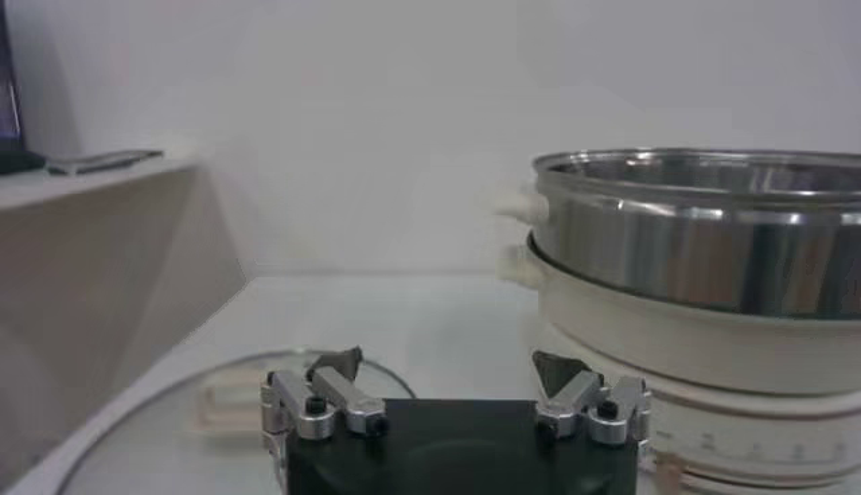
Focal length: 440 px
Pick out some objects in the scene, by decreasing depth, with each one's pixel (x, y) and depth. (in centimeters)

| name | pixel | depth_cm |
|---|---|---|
| white electric cooker | [727, 281] | 25.5 |
| stainless steel steamer pot | [768, 233] | 24.1 |

